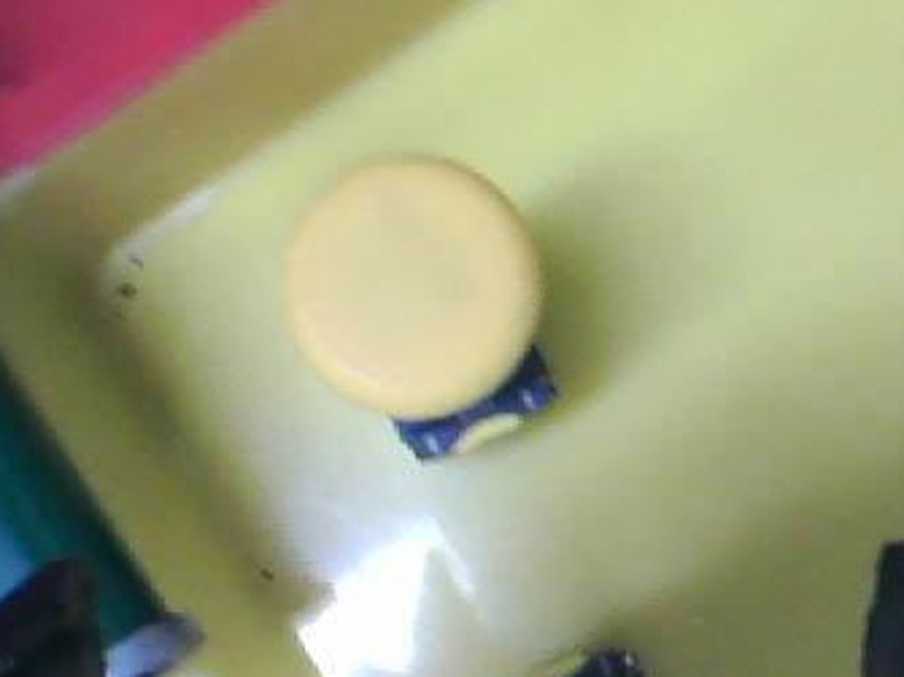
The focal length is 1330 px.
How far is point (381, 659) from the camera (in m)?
0.257
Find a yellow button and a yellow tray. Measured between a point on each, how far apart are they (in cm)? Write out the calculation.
Yellow button: at (414, 276), depth ≈ 19.3 cm
Yellow tray: at (886, 39), depth ≈ 27.1 cm
Gap across the image ≈ 10.4 cm
Depth gap = 27.1 − 19.3 = 7.8 cm
Straight-line distance = √(gap across the image² + depth gap²) = √(10.4² + 7.8²) = 13.0 cm
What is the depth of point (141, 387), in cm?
26.9
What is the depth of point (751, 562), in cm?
25.6
